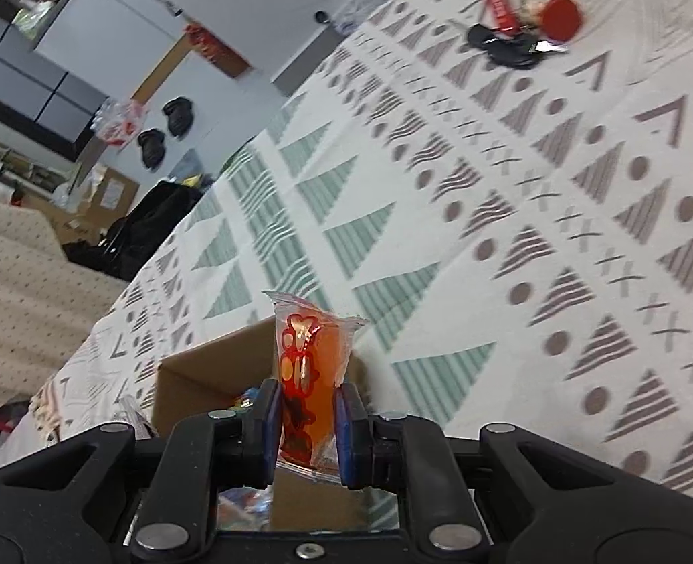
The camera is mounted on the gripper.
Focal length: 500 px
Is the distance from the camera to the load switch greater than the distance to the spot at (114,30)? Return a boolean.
load switch not visible
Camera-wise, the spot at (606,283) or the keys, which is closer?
spot at (606,283)
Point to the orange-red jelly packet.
(306,368)
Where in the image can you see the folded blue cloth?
not in this picture
